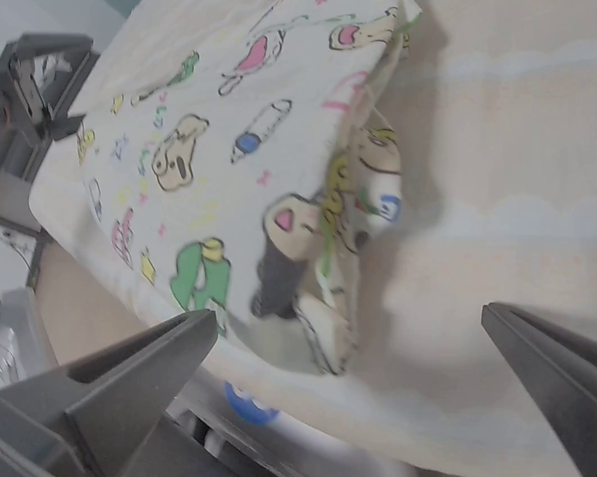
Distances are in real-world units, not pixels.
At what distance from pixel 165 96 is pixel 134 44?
611mm

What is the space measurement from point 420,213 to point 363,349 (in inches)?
2.39

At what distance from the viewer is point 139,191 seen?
18.3 centimetres

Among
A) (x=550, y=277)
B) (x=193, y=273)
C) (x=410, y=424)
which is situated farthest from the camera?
(x=193, y=273)

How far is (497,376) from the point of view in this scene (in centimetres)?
8.7

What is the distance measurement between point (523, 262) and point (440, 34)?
0.421 feet

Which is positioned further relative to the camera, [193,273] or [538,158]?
[193,273]

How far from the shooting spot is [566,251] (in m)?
0.079

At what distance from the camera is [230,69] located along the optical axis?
15.7cm

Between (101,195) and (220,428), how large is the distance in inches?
14.25

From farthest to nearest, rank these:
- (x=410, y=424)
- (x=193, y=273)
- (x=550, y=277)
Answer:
1. (x=193, y=273)
2. (x=410, y=424)
3. (x=550, y=277)

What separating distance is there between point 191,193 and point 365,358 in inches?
4.42

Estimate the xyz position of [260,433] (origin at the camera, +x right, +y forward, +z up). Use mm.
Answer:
(-53, 351, -248)

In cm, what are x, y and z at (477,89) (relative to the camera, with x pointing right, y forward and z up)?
(8.2, 10.7, 6.6)

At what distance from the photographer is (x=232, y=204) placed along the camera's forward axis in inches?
4.86

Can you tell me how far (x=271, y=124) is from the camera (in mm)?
120

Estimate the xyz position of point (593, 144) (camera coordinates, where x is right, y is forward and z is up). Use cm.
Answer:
(11.3, 7.4, 3.0)

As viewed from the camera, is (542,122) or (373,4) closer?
(542,122)

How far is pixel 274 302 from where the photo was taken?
0.100 metres

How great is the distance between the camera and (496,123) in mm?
100

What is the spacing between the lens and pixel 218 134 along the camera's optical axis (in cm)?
14.4

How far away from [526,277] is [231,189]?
0.122 m

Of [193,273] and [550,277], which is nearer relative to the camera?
[550,277]
